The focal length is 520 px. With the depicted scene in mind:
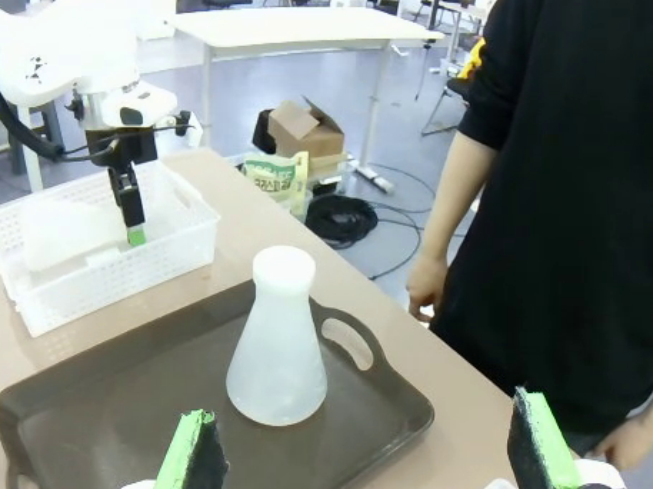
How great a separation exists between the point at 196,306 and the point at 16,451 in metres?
0.265

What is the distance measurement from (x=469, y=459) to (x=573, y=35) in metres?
0.448

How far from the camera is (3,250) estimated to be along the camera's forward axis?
25.34 inches

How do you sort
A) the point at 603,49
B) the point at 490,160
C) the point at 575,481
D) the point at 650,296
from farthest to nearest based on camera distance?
the point at 490,160 > the point at 650,296 > the point at 603,49 > the point at 575,481

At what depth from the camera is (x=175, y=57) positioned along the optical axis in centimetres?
457.1

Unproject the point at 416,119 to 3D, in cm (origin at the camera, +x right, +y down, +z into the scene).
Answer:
(65.9, -94.1, 374.8)

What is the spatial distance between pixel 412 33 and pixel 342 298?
1.896 m

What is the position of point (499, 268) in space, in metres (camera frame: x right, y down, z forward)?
(0.213, 0.027, 0.615)

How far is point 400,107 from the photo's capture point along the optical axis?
3.914m

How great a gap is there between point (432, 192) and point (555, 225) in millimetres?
2352

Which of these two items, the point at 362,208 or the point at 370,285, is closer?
the point at 370,285

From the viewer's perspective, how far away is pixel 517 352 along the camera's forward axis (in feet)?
2.045

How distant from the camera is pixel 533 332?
59.5 centimetres

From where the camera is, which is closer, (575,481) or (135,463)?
(575,481)

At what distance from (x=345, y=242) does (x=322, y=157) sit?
42.9cm

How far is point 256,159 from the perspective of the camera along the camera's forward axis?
2185 millimetres

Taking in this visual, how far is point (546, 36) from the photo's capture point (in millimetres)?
485

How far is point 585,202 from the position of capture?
1.619ft

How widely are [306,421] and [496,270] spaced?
30.1 centimetres

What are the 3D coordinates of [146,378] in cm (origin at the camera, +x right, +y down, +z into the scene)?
(-19.6, 14.0, 52.2)

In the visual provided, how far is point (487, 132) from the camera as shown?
0.655 metres

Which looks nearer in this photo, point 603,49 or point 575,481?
point 575,481

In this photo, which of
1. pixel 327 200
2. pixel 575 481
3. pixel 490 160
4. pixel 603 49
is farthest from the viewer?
pixel 327 200
